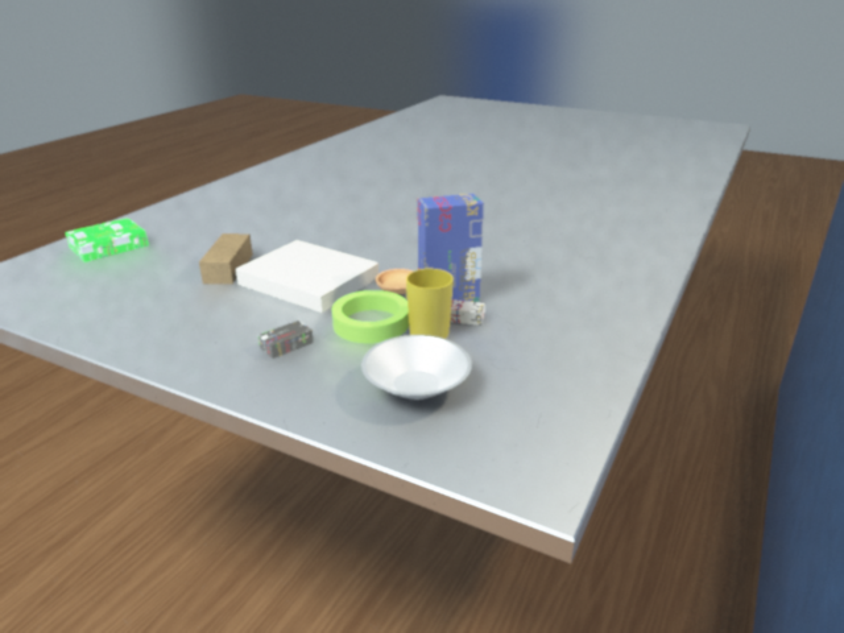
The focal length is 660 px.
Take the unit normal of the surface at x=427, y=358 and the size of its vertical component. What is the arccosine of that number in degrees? 40°
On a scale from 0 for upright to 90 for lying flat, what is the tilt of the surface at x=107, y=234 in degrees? 88°
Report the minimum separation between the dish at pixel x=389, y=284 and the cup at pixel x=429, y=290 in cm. 8.0 centimetres
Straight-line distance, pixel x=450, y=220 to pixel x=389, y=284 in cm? 16.2 centimetres
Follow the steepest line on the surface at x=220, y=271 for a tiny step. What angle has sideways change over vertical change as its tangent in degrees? 0°
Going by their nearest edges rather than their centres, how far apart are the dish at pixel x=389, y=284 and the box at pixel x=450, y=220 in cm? 1.0 centimetres
